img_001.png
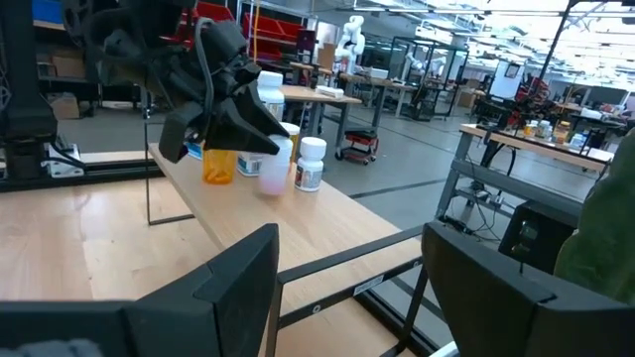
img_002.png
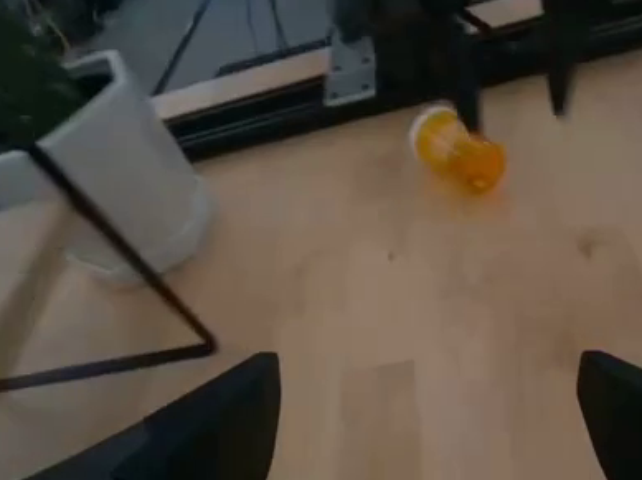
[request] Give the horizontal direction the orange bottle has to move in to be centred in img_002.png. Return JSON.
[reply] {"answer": "left"}
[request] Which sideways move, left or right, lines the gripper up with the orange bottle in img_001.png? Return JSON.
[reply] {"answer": "left"}
